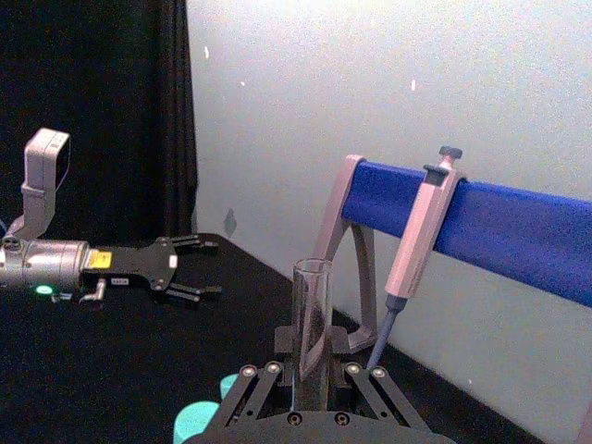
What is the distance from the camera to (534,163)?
1.198 feet

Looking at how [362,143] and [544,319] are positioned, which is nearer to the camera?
[544,319]

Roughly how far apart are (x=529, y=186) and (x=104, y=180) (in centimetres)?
92.4

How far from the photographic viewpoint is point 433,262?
0.47m

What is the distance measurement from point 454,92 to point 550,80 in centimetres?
9.7

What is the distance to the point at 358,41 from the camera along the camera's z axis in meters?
0.52

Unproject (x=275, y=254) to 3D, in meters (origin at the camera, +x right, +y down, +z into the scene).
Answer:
(-0.039, 0.068, 0.768)

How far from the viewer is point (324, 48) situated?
58.0 cm

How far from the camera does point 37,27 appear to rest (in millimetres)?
776

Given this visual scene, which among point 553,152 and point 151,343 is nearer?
point 553,152

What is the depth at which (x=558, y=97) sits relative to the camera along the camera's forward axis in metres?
0.34

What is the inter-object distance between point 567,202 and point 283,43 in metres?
0.55

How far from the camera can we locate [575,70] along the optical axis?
330 mm

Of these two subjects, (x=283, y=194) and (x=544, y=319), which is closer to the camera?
(x=544, y=319)

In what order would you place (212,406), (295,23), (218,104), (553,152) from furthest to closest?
(218,104), (295,23), (553,152), (212,406)

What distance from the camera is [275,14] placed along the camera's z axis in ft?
2.19

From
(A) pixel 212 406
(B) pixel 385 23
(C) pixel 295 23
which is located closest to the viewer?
(A) pixel 212 406

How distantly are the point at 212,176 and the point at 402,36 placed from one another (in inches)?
24.51

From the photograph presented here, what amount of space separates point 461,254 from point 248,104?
1.965ft

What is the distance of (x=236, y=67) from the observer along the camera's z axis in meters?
0.80

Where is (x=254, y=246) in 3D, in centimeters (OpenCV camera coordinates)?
(-8.9, 5.5, 83.1)

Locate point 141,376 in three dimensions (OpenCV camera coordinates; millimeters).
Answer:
(-185, 186, 438)

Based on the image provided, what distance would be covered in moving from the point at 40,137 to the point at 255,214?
1.723ft
